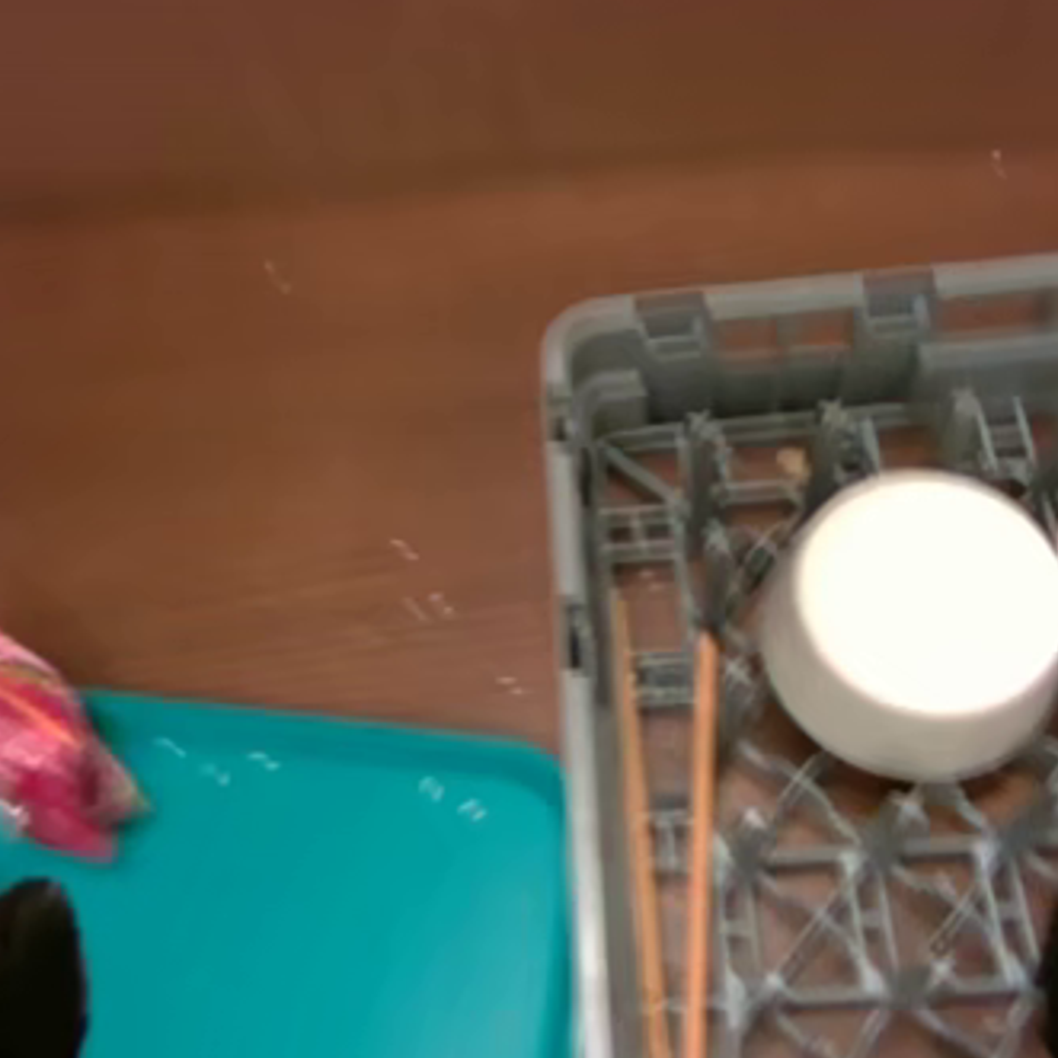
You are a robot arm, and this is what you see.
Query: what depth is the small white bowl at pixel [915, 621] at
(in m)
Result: 0.371
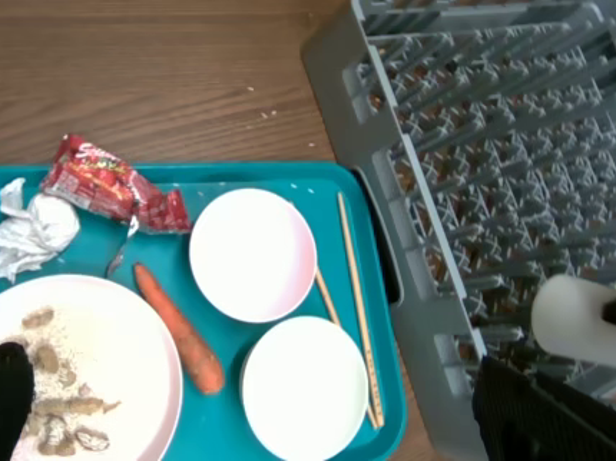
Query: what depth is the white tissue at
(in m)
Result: 0.373
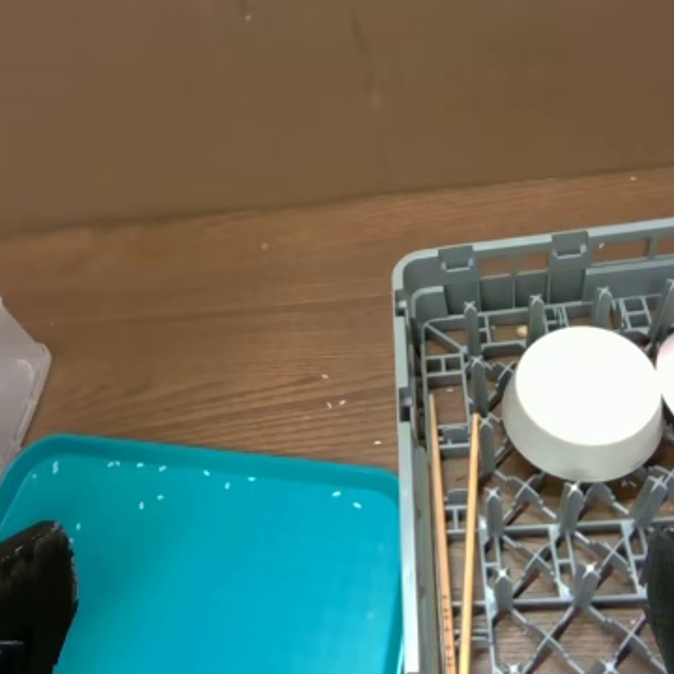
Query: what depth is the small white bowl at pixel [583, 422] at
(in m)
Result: 0.417
